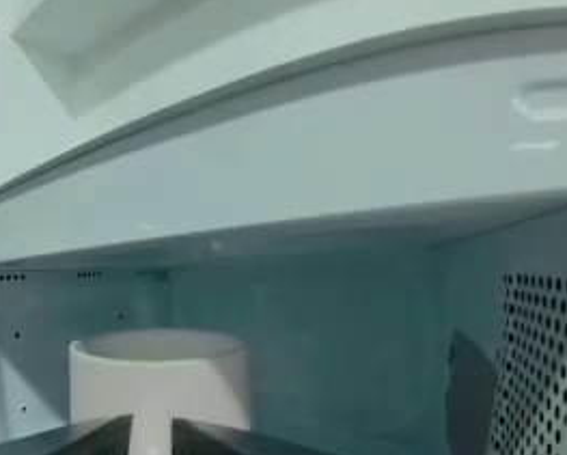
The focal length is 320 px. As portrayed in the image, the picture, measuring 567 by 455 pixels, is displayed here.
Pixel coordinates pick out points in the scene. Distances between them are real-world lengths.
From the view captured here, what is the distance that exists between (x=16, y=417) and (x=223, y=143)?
0.27m

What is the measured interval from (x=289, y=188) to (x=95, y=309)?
0.936 feet

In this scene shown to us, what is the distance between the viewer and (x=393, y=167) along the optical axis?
0.07m

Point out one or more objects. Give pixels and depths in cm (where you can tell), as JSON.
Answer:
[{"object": "cup", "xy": [158, 374], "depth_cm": 9.8}, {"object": "microwave", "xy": [535, 369]}]

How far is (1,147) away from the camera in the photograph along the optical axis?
1.380ft

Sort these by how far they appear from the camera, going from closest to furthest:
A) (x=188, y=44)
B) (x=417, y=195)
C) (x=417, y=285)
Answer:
(x=417, y=195) < (x=417, y=285) < (x=188, y=44)

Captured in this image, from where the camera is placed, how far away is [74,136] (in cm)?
57.5

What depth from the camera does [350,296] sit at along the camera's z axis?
1.060ft

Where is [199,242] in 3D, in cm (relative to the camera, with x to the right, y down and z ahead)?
(-2.3, 0.4, 8.9)

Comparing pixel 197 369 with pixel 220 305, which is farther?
pixel 220 305

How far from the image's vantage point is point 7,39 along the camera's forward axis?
44.5 cm

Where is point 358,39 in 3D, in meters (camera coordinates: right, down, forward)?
(0.017, -0.037, 0.064)

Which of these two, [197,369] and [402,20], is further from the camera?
[402,20]

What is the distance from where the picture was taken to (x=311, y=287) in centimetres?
33.5

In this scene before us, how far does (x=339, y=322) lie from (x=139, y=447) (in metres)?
0.26

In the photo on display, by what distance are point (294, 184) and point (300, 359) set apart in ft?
0.98

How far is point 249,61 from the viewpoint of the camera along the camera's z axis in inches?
18.33

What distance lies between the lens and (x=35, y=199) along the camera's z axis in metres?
0.10
